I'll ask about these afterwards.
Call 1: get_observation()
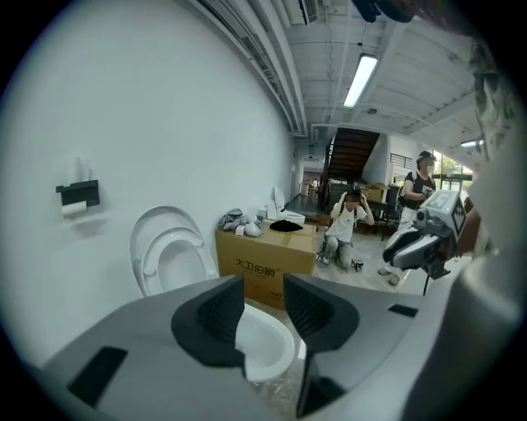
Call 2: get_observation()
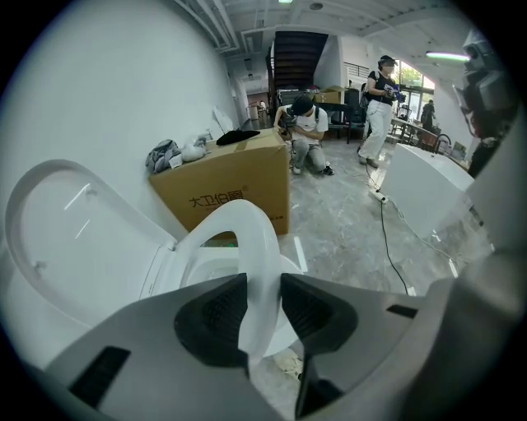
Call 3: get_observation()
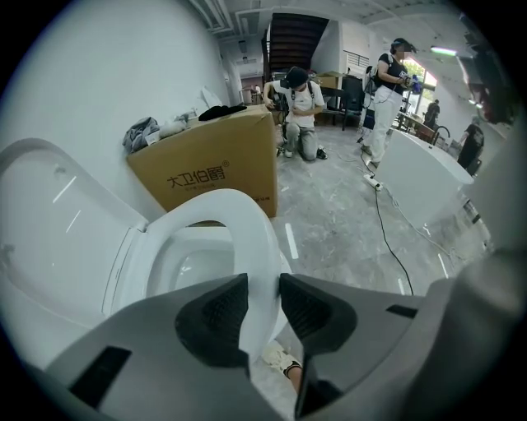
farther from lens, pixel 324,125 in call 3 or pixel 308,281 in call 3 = Pixel 324,125 in call 3.
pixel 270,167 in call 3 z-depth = 0.6 metres.
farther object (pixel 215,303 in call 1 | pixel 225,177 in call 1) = Pixel 225,177 in call 1.
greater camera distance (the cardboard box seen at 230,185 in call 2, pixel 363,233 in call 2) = Pixel 363,233 in call 2.
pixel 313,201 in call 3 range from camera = 1.0 metres.
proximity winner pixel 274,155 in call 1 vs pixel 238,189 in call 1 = Pixel 238,189 in call 1.
